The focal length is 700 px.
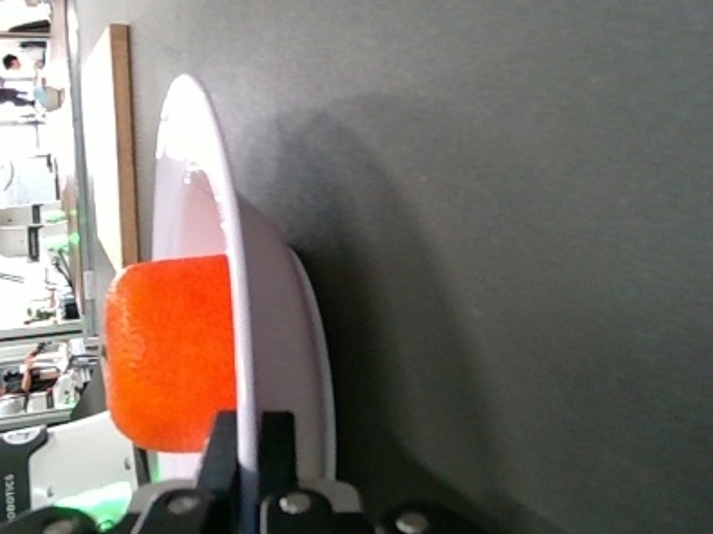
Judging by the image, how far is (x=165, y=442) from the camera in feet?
0.689

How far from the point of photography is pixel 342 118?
0.190 m

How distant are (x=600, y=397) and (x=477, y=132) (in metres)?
0.053

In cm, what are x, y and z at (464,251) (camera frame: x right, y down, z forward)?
(2.1, -0.3, 14.3)

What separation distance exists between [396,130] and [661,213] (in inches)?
2.99

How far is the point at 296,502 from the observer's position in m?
0.121

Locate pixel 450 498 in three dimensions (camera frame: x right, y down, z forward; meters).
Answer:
(0.020, 0.050, 0.157)

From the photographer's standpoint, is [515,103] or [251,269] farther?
[251,269]

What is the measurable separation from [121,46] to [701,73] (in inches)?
23.13

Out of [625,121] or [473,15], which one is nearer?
[625,121]

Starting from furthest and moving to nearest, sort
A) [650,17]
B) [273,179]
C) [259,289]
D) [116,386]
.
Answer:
[273,179] > [116,386] > [259,289] > [650,17]

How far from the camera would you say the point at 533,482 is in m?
0.130

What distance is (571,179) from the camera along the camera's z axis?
113 millimetres

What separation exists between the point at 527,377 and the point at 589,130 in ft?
0.148

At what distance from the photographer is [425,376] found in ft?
0.532

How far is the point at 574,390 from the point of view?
0.386ft

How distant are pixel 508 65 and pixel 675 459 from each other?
0.068 metres

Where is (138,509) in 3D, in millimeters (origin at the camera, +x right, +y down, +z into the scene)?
(-39, 43, 124)

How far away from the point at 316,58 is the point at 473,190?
0.087 m

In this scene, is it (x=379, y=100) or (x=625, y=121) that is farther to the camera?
(x=379, y=100)

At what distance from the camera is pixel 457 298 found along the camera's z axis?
0.147 m

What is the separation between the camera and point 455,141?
0.465 ft

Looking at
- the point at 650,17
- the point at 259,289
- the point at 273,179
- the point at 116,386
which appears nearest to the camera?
the point at 650,17
